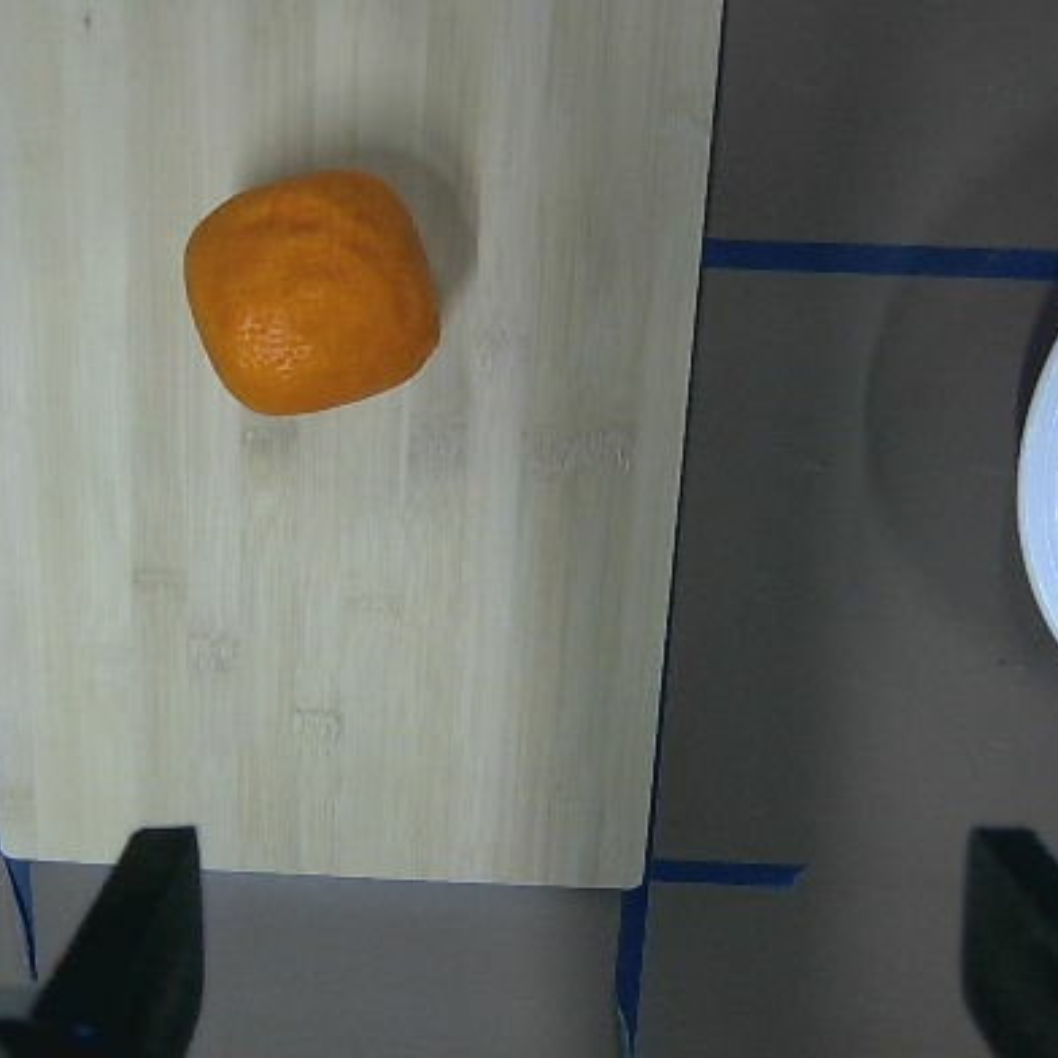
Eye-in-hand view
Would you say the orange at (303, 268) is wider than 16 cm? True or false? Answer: False.
